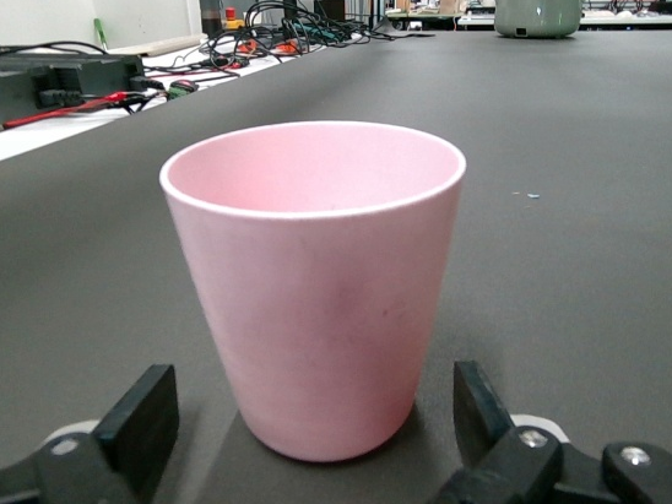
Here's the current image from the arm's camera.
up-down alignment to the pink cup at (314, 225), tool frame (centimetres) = up by 6.7
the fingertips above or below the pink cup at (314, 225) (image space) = below
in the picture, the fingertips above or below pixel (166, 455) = above
